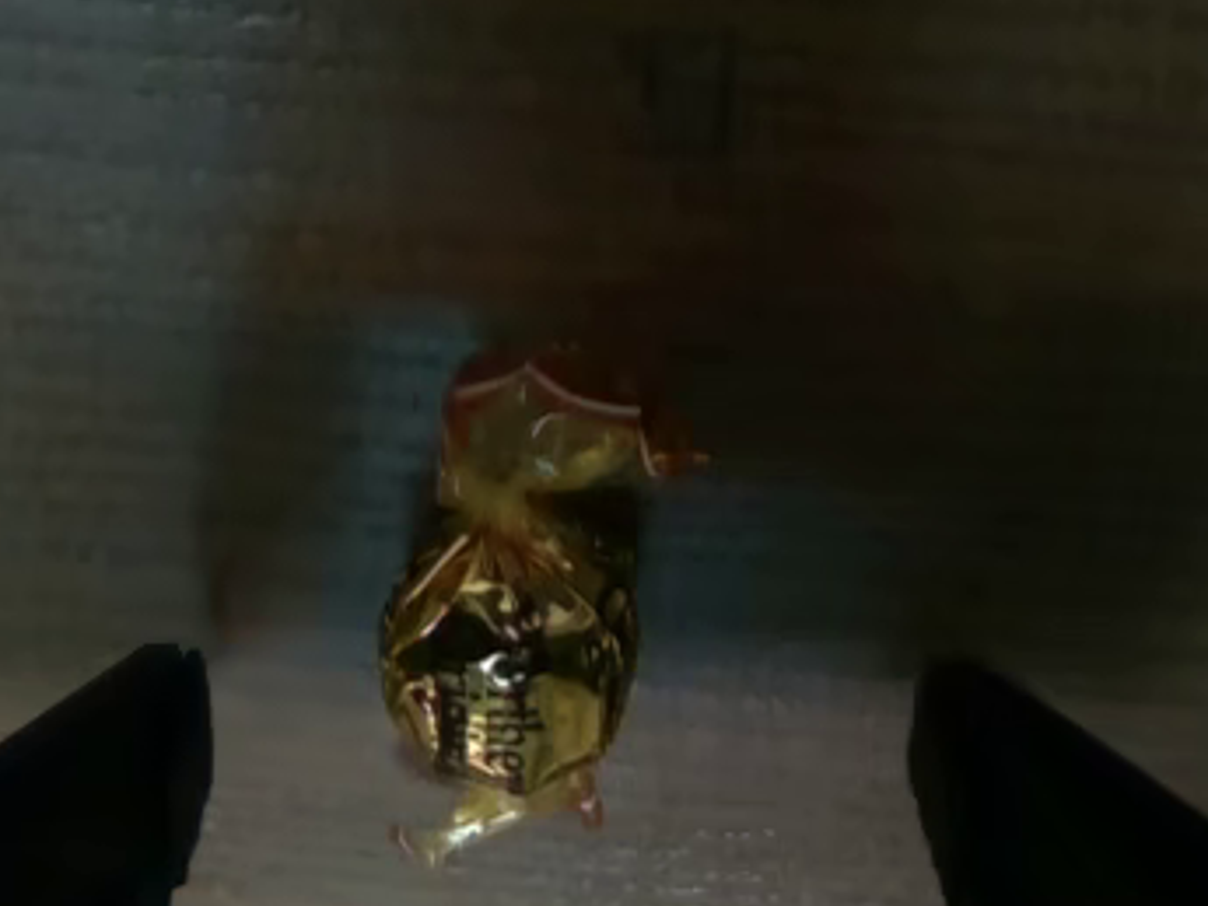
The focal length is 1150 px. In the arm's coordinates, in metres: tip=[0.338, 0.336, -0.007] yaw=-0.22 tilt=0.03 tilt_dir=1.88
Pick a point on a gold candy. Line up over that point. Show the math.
Gold candy: at (505, 627)
Going straight down, the gripper lands at: (578, 656)
Offset right in the picture ≈ -0.006 m
Offset up in the picture ≈ 0.012 m
Picture right, in the arm's axes = (cos(yaw), sin(yaw)) = (cos(-0.22), sin(-0.22)) = (0.976, -0.218)
Picture up, in the arm's axes = (-sin(yaw), cos(yaw)) = (0.218, 0.976)
Move = offset right * picture right + offset up * picture up = -0.006 * (0.976, -0.218) + 0.012 * (0.218, 0.976) = (-0.003, 0.013) m
New position = tip + move = (0.338, 0.336) + (-0.003, 0.013) = (0.335, 0.349) m
Length of the move = sqrt((-0.003)^2 + 0.013^2) = 0.013 m
Lined up already (within 0.02 m)? 0.013 < 0.02, so yes
